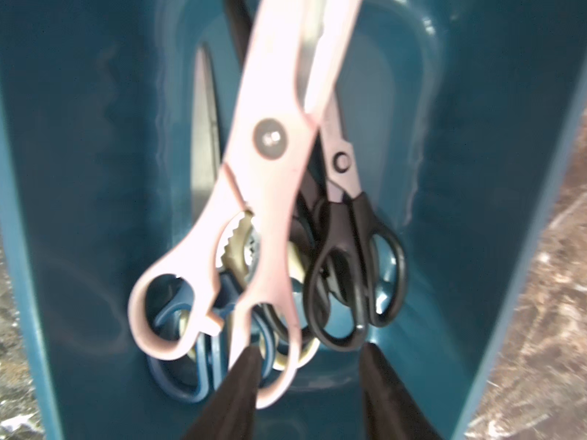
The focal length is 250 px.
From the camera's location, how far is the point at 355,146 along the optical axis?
0.136 metres

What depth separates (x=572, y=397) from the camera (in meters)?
0.204

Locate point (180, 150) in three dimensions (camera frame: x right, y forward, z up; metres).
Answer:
(-0.057, 0.127, 0.033)

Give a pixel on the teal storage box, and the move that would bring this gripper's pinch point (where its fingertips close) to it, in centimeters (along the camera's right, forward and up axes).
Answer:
[70,191], offset (-7.7, -1.2, 5.9)

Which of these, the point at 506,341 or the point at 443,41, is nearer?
the point at 443,41

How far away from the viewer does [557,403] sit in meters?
0.205

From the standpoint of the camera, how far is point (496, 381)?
192mm

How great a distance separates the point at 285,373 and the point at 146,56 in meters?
0.134

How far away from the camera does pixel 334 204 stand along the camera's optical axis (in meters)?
0.113

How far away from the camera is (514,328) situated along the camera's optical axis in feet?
0.588

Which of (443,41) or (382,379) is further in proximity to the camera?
(443,41)

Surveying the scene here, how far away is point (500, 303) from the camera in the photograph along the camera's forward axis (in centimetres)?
9.2

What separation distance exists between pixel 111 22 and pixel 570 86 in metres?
0.156

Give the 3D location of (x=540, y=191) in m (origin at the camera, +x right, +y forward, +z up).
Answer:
(0.084, 0.080, 0.009)

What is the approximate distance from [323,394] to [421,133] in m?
0.166

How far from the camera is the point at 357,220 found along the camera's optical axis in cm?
11.6
